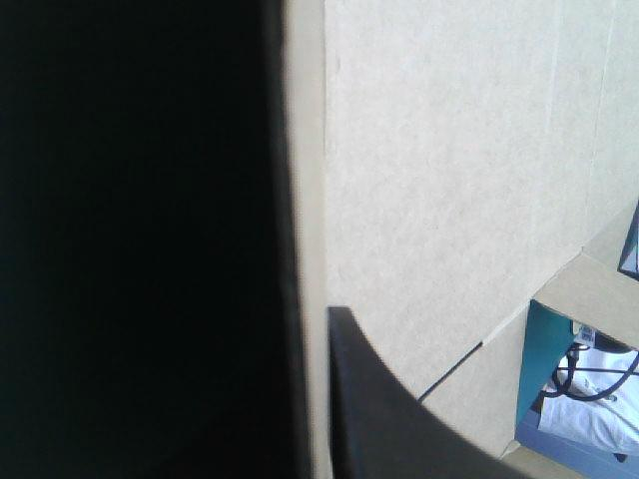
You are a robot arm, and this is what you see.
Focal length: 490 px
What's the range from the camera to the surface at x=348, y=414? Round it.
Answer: 3 inches
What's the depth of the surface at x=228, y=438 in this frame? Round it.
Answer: 3 inches
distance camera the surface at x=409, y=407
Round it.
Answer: 3 inches
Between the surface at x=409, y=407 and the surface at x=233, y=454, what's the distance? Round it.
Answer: 1 inch
